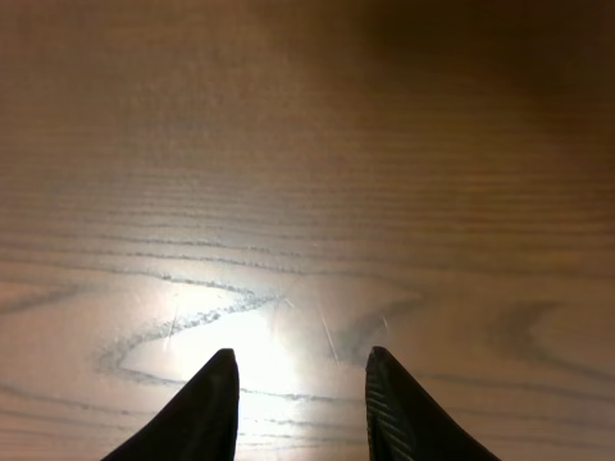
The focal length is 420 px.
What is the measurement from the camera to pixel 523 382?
251mm

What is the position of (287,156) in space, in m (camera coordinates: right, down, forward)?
(-0.011, -0.039, 0.218)

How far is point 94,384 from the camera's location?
0.245 metres

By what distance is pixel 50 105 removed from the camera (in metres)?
0.209

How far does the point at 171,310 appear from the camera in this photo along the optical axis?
23.6cm

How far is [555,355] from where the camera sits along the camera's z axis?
247 millimetres

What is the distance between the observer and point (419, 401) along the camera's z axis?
7.3 cm

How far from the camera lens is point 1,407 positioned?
24.7 cm

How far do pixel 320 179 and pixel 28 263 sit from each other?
0.168m

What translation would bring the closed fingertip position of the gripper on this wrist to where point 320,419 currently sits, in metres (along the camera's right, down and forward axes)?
(0.010, 0.081, 0.158)

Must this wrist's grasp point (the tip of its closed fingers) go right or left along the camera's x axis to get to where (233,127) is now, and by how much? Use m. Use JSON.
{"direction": "left", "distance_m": 0.037}

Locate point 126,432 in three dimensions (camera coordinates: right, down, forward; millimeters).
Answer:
(-111, 124, 252)

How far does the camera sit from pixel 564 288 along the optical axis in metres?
0.238

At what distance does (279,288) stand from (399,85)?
126 mm

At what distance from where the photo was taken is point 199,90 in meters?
0.210

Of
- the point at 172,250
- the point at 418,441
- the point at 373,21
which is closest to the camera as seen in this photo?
the point at 418,441

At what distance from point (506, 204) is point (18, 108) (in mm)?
262

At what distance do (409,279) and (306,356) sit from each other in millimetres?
74

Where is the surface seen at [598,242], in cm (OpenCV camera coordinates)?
(16.2, 0.7, 23.2)

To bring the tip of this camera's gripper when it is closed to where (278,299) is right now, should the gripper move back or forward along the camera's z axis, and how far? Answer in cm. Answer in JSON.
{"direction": "forward", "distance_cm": 14.1}

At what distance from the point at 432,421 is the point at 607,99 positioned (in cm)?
22.5

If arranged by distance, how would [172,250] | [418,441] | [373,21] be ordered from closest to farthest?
[418,441]
[373,21]
[172,250]

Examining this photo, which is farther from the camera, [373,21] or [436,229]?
[436,229]

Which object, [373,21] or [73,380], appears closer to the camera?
[373,21]

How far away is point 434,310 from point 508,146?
3.85 inches

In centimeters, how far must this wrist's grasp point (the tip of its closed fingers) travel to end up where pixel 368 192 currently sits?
14.4
